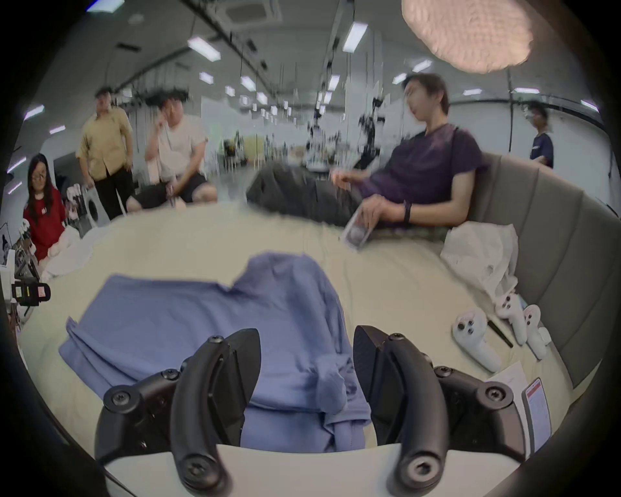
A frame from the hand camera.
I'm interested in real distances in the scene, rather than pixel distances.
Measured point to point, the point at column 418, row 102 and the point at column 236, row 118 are 725.6 centimetres apart.
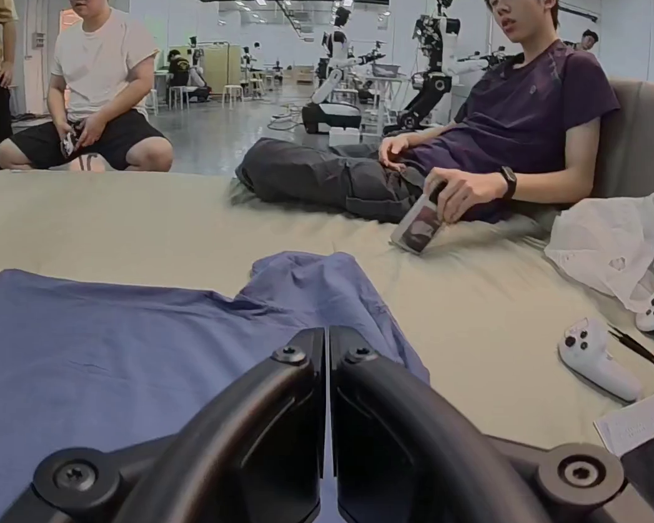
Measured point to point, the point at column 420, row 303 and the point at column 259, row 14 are 749.0 centimetres apart.
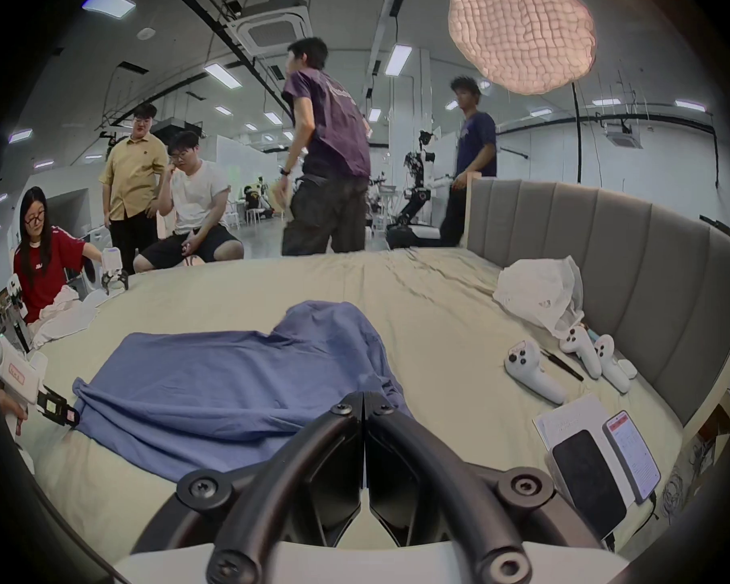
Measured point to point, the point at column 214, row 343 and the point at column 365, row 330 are 31.0 centimetres apart.
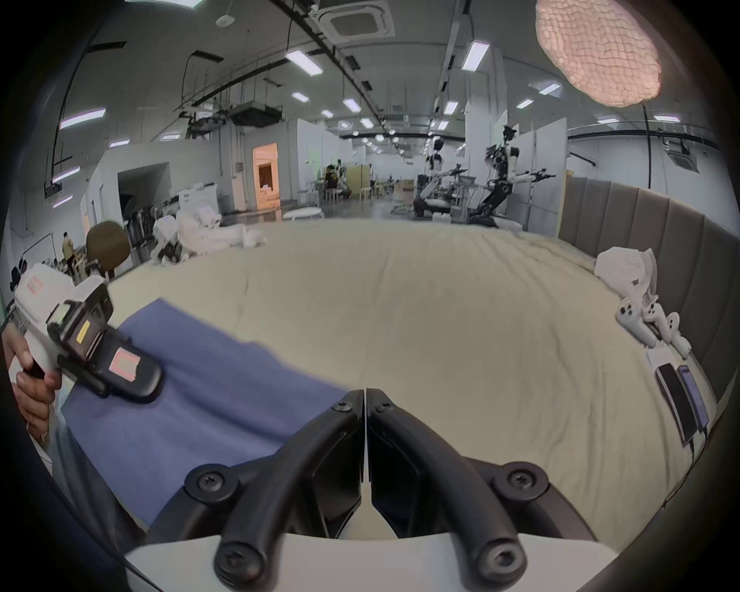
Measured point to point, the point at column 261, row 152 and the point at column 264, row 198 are 169.8 centimetres apart.
